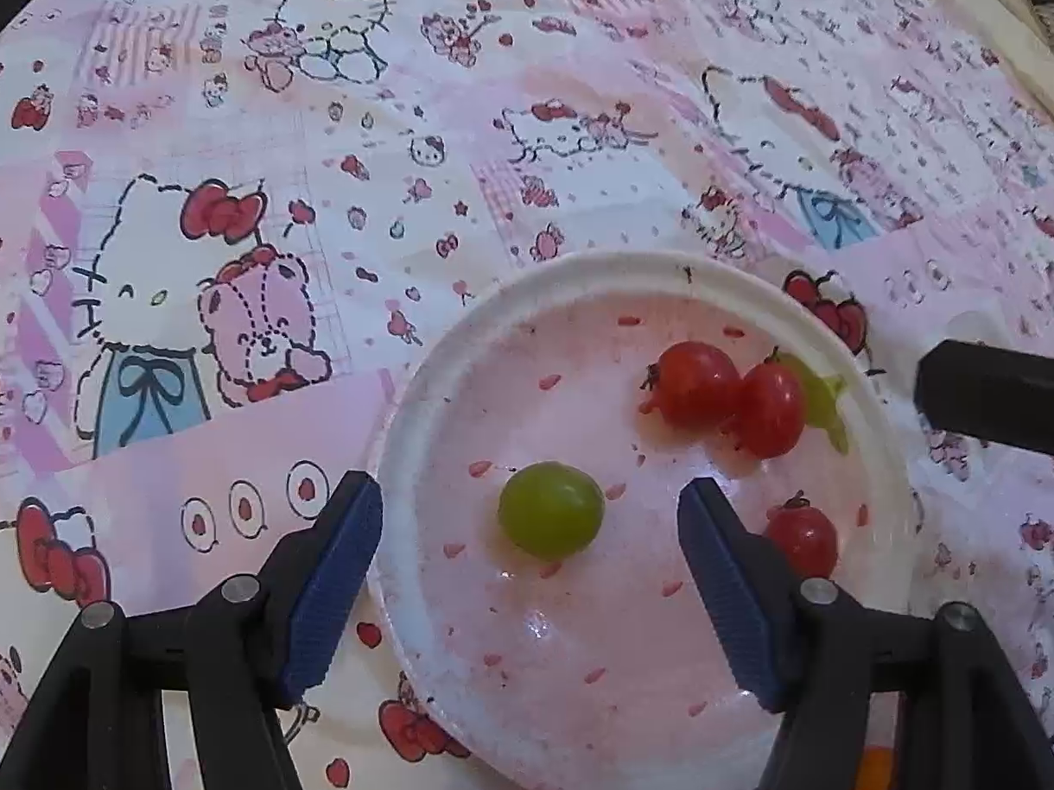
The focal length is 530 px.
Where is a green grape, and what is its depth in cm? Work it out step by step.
Location: (549, 509)
Endpoints: (502, 487), (597, 532)
Size in the image = sqrt((597 - 502)**2 + (532 - 487)**2) = 105 px
Physical size ~ 3.3 cm
Distance from the camera = focal length * physical size / size in the image = 530 * 3.3 / 105 = 16.7 cm
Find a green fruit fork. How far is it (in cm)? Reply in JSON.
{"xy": [823, 397], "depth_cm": 19.5}
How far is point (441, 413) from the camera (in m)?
0.171
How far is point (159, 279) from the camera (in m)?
0.176
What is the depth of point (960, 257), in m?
0.237
